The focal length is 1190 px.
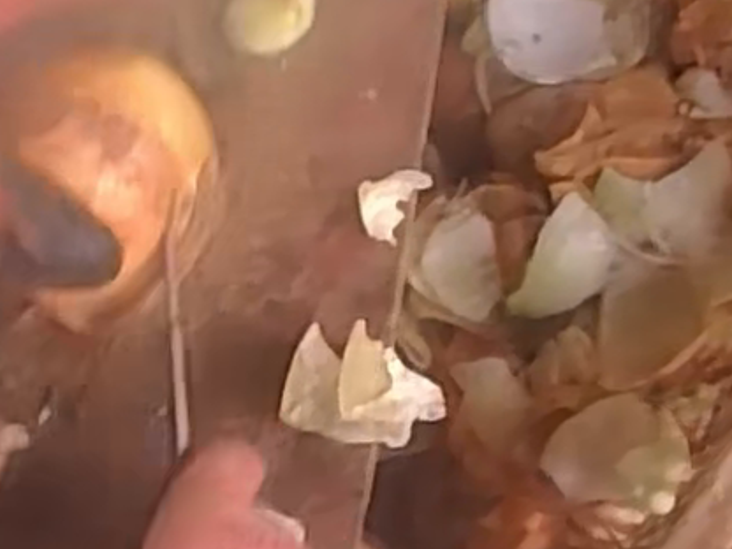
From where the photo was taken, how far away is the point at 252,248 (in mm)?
416

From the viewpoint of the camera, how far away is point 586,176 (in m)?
0.55

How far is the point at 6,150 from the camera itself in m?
0.34

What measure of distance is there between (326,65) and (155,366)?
121 mm

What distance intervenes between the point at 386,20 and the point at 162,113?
0.369ft

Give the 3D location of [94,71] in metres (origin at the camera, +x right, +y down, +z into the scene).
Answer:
(-0.074, -0.057, 0.345)

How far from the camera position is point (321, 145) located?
0.42 m

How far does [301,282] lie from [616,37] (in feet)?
1.03

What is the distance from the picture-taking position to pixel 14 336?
41.9cm

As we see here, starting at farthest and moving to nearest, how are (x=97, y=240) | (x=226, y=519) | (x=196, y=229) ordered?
1. (x=196, y=229)
2. (x=97, y=240)
3. (x=226, y=519)

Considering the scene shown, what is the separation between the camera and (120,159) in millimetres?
340

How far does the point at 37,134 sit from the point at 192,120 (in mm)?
50

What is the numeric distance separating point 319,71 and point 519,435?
20.5 cm

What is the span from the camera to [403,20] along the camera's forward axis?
17.06 inches

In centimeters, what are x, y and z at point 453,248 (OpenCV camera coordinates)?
(4.2, -1.2, 57.3)

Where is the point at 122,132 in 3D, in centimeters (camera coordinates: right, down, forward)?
(-6.6, -3.9, 34.1)

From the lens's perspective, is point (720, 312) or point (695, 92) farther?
point (695, 92)

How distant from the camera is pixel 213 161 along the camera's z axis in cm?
38.1

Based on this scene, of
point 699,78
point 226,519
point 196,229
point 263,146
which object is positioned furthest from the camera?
point 699,78

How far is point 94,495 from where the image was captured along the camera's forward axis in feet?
1.31

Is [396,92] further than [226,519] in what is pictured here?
Yes

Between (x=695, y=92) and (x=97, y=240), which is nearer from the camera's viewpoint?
(x=97, y=240)

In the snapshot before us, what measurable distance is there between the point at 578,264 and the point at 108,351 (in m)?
0.23
